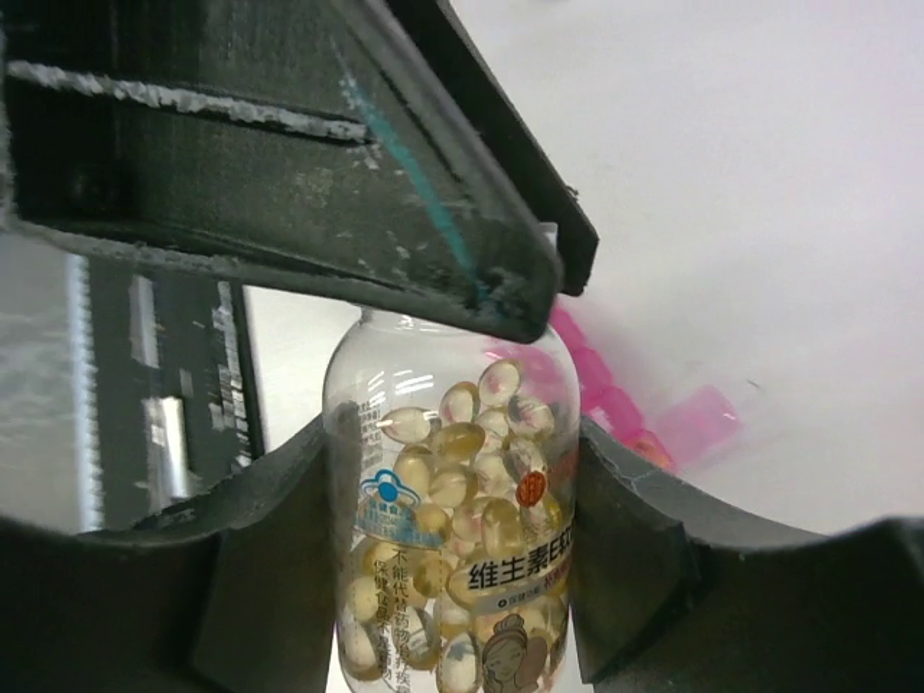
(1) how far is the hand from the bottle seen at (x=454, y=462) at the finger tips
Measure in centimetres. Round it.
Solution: ~6 cm
